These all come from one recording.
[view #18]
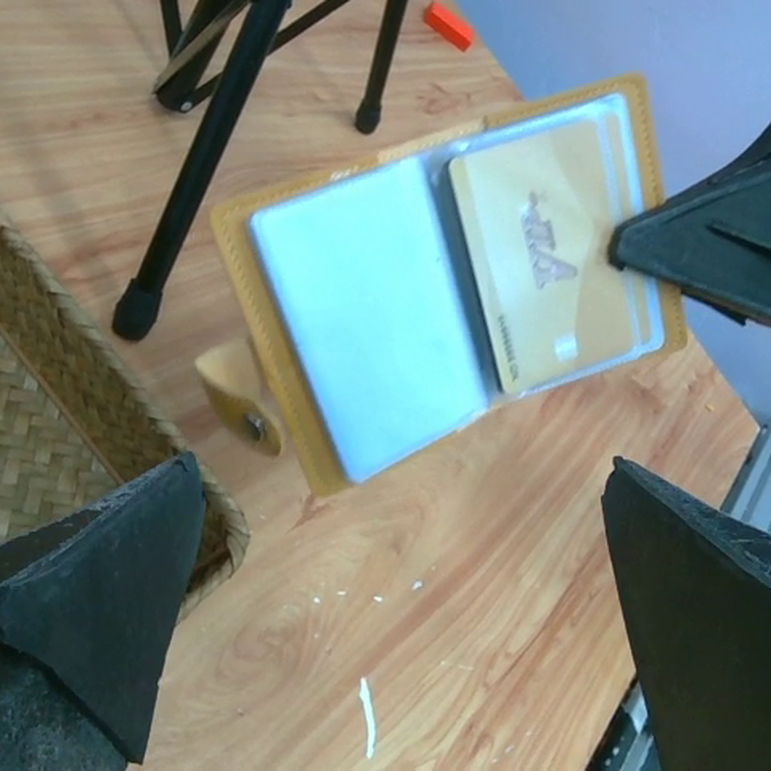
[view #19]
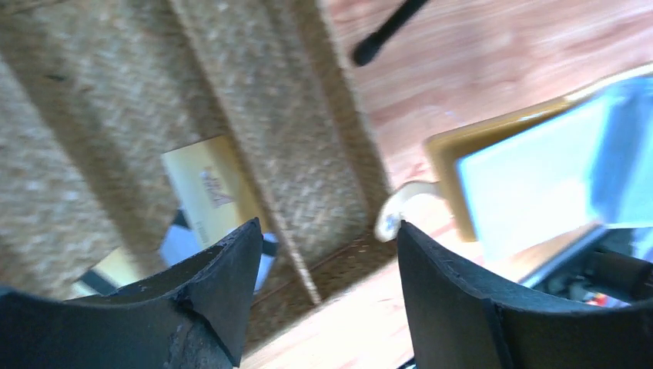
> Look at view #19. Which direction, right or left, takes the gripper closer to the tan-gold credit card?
Left.
